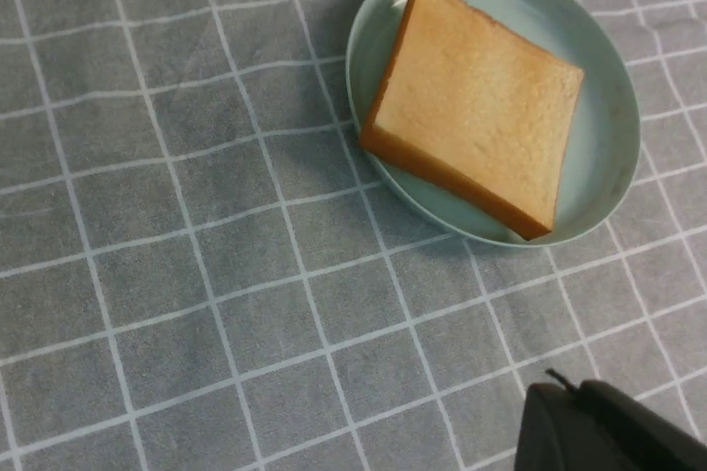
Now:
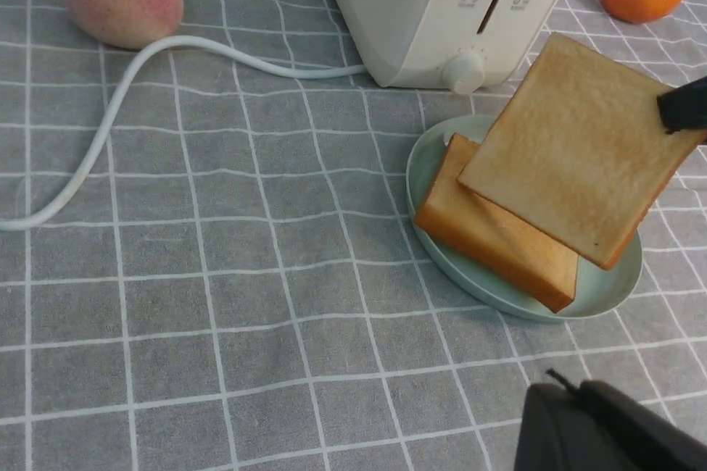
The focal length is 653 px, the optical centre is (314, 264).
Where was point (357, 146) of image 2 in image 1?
[280, 28]
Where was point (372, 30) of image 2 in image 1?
out of view
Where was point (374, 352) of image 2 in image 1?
[315, 323]
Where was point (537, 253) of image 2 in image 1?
[513, 173]
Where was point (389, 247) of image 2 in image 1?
[328, 172]
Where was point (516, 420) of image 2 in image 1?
[484, 378]
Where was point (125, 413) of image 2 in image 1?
[8, 462]
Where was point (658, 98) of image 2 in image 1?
moved
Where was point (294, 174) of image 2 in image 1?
[198, 84]
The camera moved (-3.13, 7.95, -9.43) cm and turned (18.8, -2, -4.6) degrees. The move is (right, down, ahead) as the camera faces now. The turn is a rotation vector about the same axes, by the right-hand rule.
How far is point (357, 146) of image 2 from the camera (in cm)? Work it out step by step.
In image 1: (280, 28)
Lens distortion: small
Without the rotation = (280, 28) rotated by (-18.8, 2, 4.6) degrees = (314, 251)
Parallax in y = 251 - 146 = 105 px
Pixels from centre = 251 - 264 = -13 px
Depth = (focal length * move down - pixels from centre * move ahead) / parallax = (653 * 7.95 - (-13) * (-9.43)) / 105 = (5191.35 - 122.59) / 105 = 5068.76 / 105 = 48.3 cm
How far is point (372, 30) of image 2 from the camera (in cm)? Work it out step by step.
In image 1: out of view, so can't triangulate
Estimated depth: about 49.6 cm
